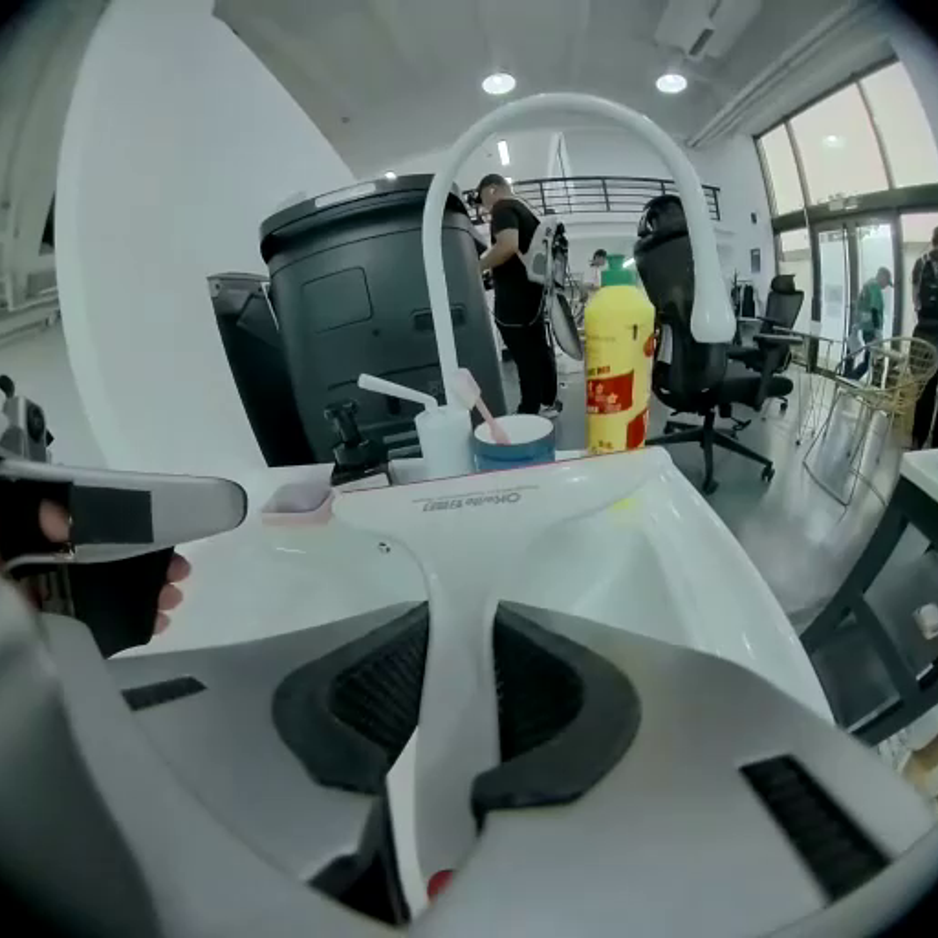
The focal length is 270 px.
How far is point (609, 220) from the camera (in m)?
3.656
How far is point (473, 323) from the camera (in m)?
0.612
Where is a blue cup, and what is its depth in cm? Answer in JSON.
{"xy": [534, 435], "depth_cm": 23.3}
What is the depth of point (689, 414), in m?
1.320
